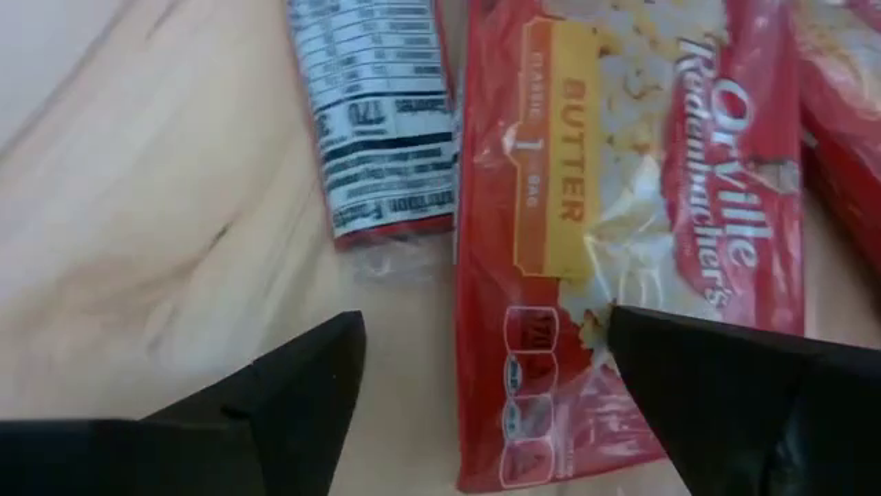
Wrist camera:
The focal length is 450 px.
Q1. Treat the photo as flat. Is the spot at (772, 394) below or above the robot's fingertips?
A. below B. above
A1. A

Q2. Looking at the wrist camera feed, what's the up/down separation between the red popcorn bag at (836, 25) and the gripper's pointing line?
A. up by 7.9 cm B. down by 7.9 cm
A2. A

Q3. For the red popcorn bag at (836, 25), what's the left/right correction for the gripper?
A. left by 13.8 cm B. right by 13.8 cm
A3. B

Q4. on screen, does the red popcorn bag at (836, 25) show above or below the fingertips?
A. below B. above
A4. B

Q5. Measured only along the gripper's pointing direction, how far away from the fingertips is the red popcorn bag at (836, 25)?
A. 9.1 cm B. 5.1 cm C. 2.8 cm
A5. A

